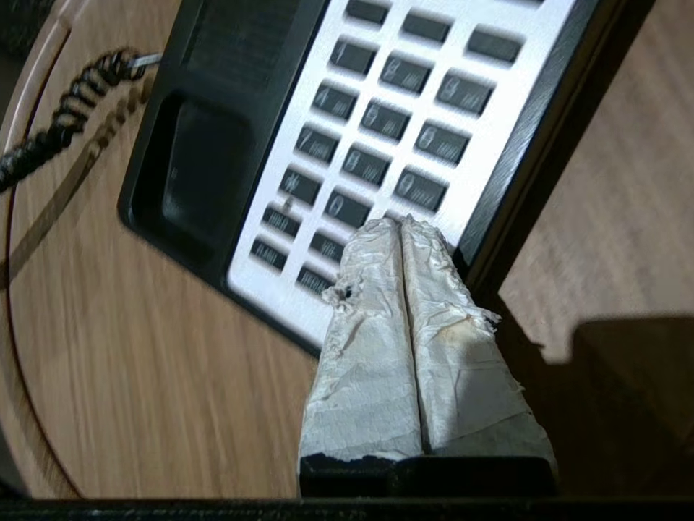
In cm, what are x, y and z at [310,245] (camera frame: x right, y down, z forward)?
(-1.2, -0.5, 15.6)

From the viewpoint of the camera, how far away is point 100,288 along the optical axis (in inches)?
9.71

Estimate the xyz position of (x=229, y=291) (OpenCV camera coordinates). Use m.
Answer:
(-0.043, 0.012, 0.174)

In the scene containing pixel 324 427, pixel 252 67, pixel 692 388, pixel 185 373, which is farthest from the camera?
pixel 185 373

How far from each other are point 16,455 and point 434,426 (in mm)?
272

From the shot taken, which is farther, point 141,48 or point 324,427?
point 141,48

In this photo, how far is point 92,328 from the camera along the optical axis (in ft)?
0.806

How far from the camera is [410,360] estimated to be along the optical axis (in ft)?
0.266

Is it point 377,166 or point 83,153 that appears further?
point 83,153

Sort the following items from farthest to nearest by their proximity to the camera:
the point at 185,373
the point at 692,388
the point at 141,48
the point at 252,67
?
the point at 141,48 > the point at 185,373 > the point at 252,67 > the point at 692,388

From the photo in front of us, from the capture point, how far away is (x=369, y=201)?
14.6 cm

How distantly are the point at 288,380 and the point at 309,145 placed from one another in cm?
9.7

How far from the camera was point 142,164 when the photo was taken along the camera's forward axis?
194 mm

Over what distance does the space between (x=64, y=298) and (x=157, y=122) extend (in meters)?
0.128

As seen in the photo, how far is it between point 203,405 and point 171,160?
109 mm

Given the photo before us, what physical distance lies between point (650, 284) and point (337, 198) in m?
0.103

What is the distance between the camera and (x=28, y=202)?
281 millimetres

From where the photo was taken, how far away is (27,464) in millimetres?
246

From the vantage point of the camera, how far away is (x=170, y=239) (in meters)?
0.193

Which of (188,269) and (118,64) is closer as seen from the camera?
(188,269)

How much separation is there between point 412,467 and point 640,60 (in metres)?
0.161

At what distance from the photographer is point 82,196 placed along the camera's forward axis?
26.2 cm

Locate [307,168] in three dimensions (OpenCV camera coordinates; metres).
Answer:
(-0.013, -0.031, 0.157)
